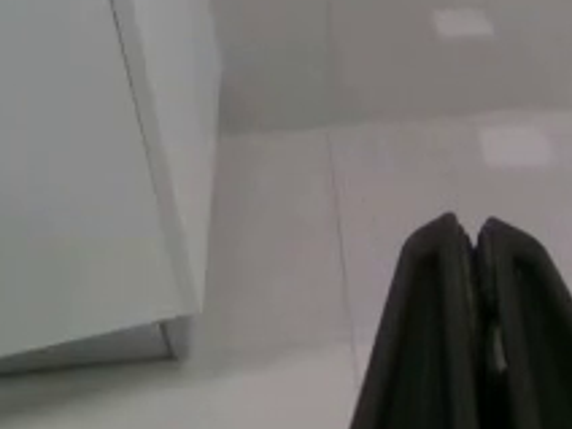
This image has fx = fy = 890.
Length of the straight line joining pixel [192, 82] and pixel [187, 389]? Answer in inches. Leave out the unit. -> 13.7
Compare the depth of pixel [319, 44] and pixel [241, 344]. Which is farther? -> pixel [319, 44]
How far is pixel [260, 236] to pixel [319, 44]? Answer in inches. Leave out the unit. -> 13.9
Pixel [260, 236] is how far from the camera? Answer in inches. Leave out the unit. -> 45.1
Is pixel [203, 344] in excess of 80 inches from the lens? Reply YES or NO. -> NO
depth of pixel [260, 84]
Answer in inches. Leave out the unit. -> 54.5
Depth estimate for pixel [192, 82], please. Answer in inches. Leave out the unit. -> 40.9
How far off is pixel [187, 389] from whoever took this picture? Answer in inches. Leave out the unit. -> 37.7
